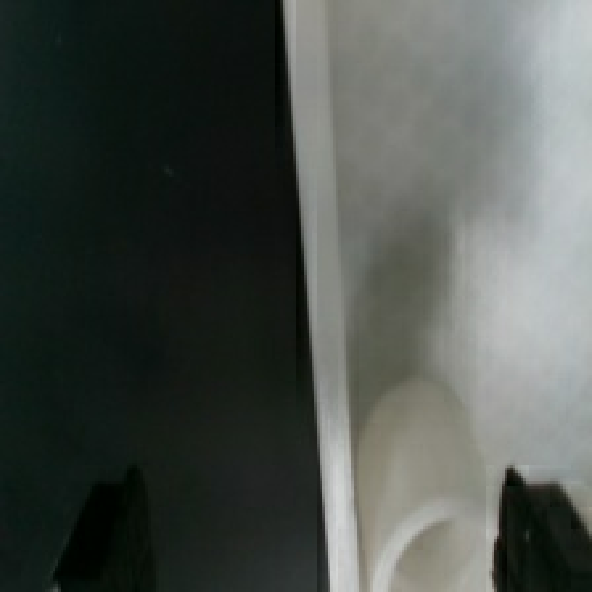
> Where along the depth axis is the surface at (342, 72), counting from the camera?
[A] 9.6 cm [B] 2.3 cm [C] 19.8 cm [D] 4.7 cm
[A]
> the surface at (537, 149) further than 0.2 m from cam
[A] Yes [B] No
[B]
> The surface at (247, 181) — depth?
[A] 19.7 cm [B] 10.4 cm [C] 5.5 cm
[B]
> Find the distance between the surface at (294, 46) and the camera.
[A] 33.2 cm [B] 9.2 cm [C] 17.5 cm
[B]
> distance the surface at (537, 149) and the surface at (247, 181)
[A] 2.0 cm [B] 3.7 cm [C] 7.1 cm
[C]
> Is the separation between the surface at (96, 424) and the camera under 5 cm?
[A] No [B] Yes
[A]
